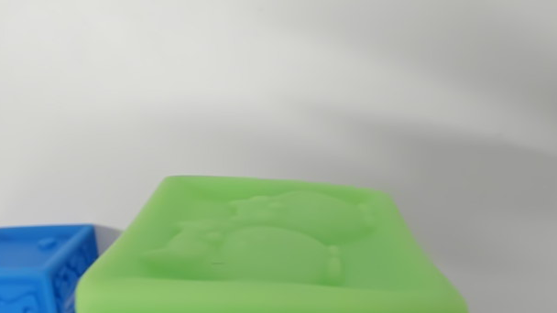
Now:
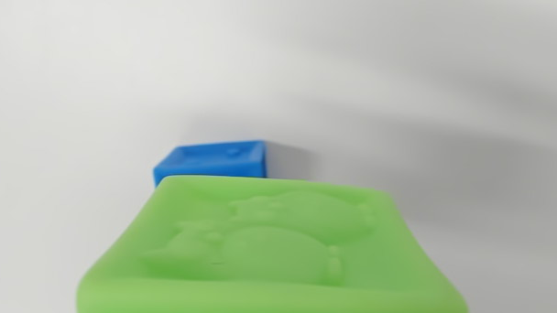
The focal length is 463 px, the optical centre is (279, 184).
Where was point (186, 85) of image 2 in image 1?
[0, 163]
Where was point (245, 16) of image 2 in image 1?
[61, 91]
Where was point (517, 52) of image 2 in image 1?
[367, 145]
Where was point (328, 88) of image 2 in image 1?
[161, 172]
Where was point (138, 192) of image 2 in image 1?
out of view
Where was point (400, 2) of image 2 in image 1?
[236, 85]
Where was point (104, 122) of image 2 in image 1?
out of view
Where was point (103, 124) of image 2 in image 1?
out of view
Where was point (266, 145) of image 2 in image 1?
[95, 231]
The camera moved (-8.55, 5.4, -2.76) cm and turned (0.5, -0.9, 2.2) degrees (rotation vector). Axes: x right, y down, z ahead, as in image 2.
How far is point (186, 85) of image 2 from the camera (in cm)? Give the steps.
Same point in image 1: (0, 163)
Lens distortion: small
Without the rotation = (0, 163) rotated by (-0.5, 0.9, -2.2) degrees = (9, 178)
Parallax in x = 9 − 186 = -177 px
Pixels from centre = 9 − 279 = -270 px
Depth = (focal length × move right − pixels from centre × move ahead) ÷ parallax = (463 × (-8.55) − (-270) × (-2.76)) ÷ (-177) = (-3958.65 − 745.2) ÷ (-177) = -4703.85 ÷ (-177) = 26.6 cm
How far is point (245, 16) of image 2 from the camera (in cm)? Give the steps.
Same point in image 1: (61, 91)
Lens distortion: small
Without the rotation = (61, 91) rotated by (-0.5, 0.9, -2.2) degrees = (67, 104)
Parallax in x = 67 − 245 = -178 px
Pixels from centre = 67 − 279 = -212 px
Depth = (focal length × move right − pixels from centre × move ahead) ÷ parallax = (463 × (-8.55) − (-212) × (-2.76)) ÷ (-178) = (-3958.65 − 585.12) ÷ (-178) = -4543.77 ÷ (-178) = 25.5 cm
